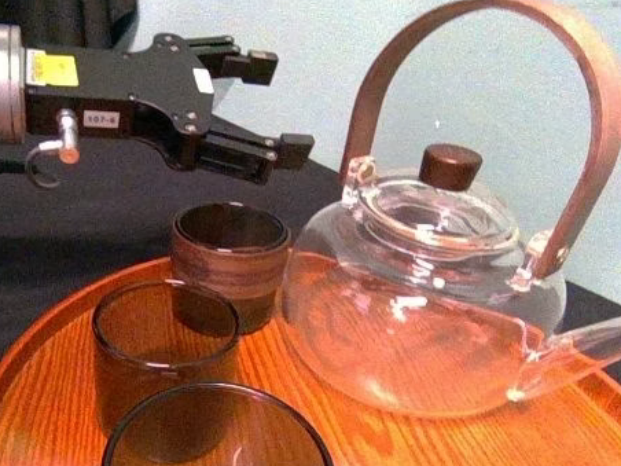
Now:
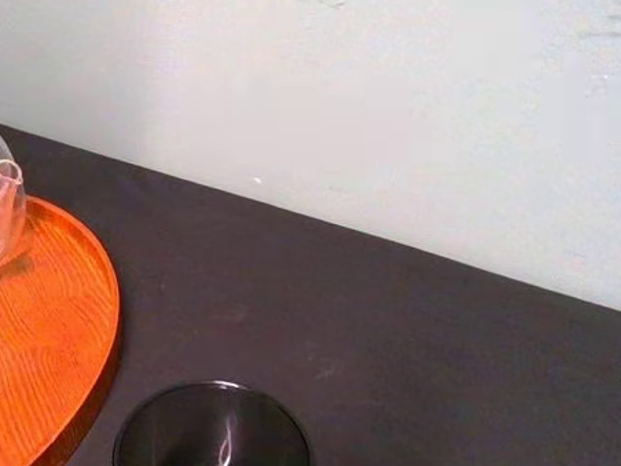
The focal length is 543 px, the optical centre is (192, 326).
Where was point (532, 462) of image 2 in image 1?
out of view
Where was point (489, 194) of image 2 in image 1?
out of view
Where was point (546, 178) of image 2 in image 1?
out of view
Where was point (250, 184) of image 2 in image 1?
out of view
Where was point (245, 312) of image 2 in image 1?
out of view
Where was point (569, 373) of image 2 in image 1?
out of view
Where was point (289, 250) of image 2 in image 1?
out of view
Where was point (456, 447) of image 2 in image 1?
out of view
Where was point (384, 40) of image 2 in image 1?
out of view
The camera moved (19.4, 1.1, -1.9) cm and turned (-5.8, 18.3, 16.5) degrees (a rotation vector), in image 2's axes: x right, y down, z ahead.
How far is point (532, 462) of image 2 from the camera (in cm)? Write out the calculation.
In image 1: out of view, so can't triangulate
Depth by eye ≈ 24.8 cm
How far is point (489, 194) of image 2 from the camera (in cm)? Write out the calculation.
In image 1: out of view, so can't triangulate
Depth by eye ≈ 35.8 cm
